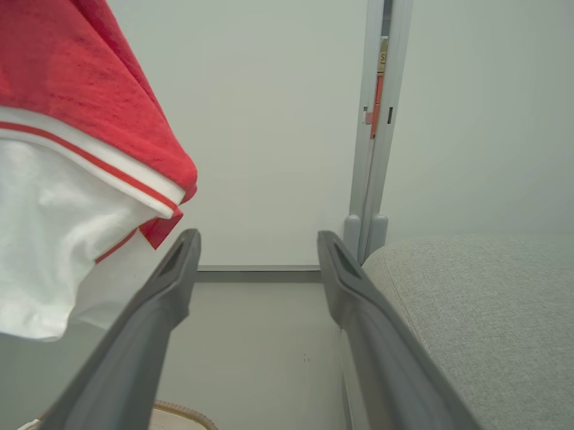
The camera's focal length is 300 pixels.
(1) depth from camera for the spot at pixel (378, 214)
Use cm. No need to be exact.
Solution: 78
(2) Depth of the spot at pixel (158, 72) from the viewer, in cm? No need to be exact.
Solution: 61
(3) Estimate the camera's range to the spot at pixel (300, 190). Use cm. No need to be exact.
Solution: 75
(4) Let me know the depth of the spot at pixel (317, 100). Use cm. No need to be exact.
Solution: 66
(5) Could you estimate how far the spot at pixel (534, 149) is from the camera, in cm? No need to be exact.
Solution: 72
(6) Checking: how far is the spot at pixel (264, 246) from my camera right now, in cm? No need to be exact.
Solution: 82
(7) Can you estimate how far the spot at pixel (300, 190) is from the spot at pixel (534, 149), in cm? No need to be exact.
Solution: 54
